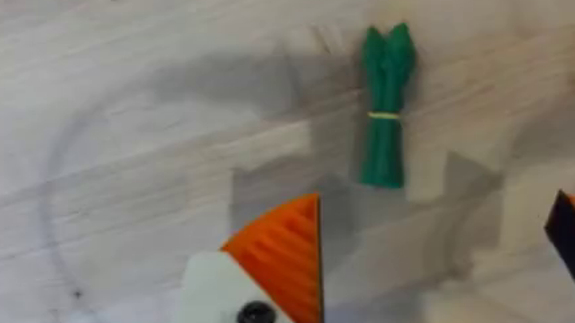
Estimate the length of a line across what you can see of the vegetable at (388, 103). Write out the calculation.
Real size ≈ 10.3 cm
Endpoints: (388, 31), (388, 187)
Apparent size = 187 - 31 = 156 px
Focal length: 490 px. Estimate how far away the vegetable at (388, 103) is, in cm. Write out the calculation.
Depth = focal length * real size / apparent size = 490 * 10.3 / 156 = 32.4 cm
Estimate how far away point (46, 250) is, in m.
0.326
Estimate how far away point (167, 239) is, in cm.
33.3
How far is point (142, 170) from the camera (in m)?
0.327
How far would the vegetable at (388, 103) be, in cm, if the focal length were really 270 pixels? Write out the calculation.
Depth = focal length * real size / apparent size = 270 * 10.3 / 156 = 17.8 cm
